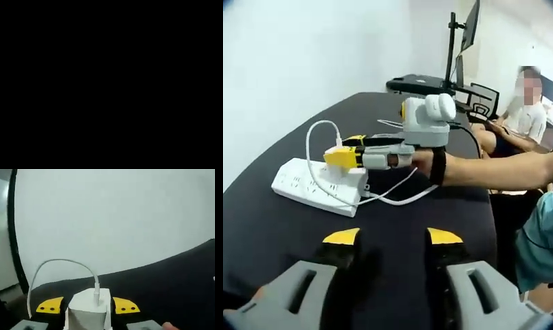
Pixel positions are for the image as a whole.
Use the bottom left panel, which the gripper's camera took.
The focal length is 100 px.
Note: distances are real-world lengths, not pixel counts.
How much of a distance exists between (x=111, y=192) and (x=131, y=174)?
0.177 meters

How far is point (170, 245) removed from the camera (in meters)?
0.458

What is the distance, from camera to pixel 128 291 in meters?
0.271

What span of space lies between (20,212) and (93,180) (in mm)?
585

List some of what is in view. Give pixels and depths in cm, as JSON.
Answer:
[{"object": "white charger", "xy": [87, 318], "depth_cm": 8.4}]

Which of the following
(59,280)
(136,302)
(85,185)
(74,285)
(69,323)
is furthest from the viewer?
(59,280)

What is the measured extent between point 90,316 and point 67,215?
0.514 meters

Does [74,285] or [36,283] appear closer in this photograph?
[74,285]

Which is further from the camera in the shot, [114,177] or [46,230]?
[46,230]

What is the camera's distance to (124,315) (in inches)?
2.77

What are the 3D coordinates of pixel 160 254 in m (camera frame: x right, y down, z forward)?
(0.272, 0.023, 0.469)

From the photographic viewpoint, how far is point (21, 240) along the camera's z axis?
53.2 cm

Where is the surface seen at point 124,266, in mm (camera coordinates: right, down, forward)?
(87, 82, 493)

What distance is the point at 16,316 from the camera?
16.1cm

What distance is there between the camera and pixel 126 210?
46.3cm

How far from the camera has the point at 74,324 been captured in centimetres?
8.5

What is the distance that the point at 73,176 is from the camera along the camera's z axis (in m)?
0.460

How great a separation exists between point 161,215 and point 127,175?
0.876ft
